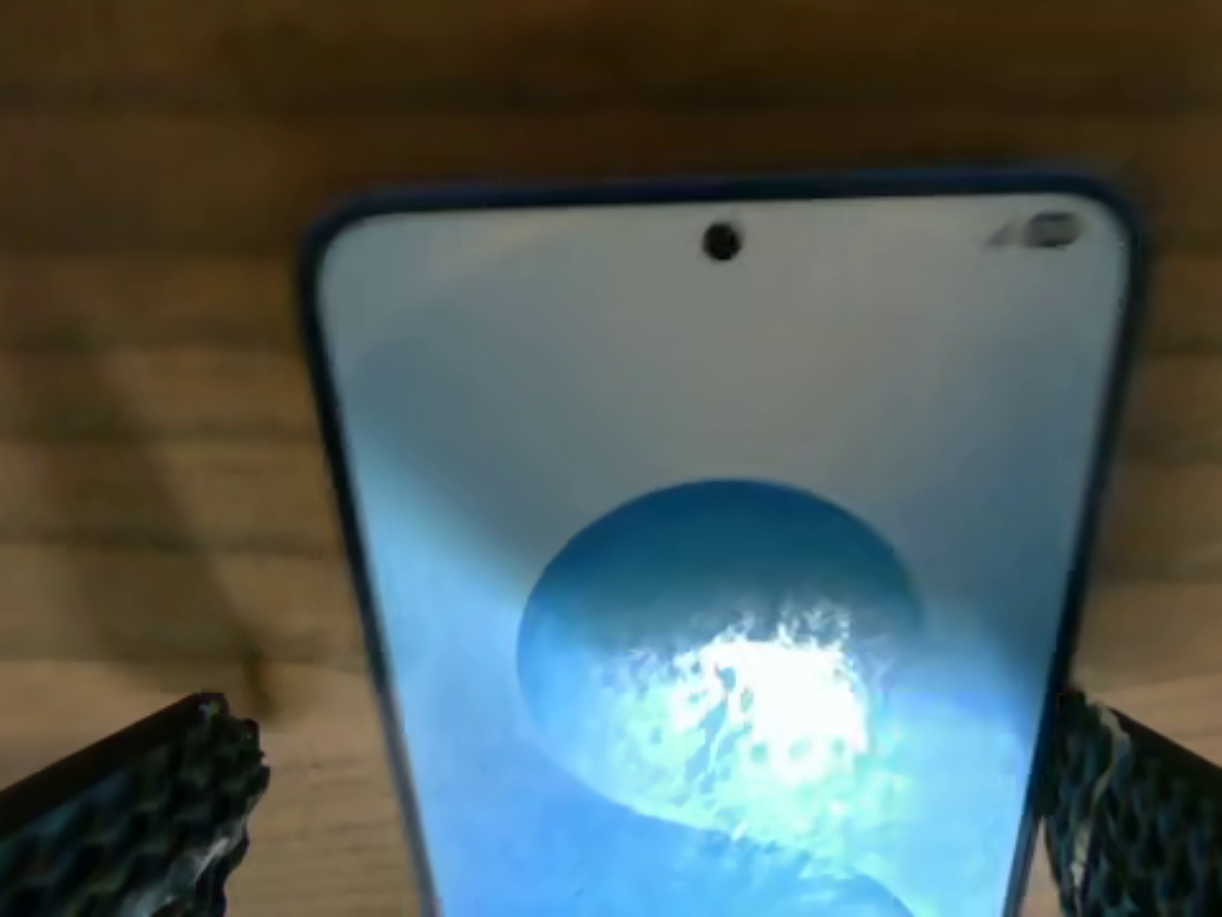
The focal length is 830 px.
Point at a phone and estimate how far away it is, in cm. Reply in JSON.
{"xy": [719, 406], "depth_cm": 8.1}
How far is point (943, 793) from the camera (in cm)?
9.7
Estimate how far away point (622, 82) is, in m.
0.074
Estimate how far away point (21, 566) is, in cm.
9.2
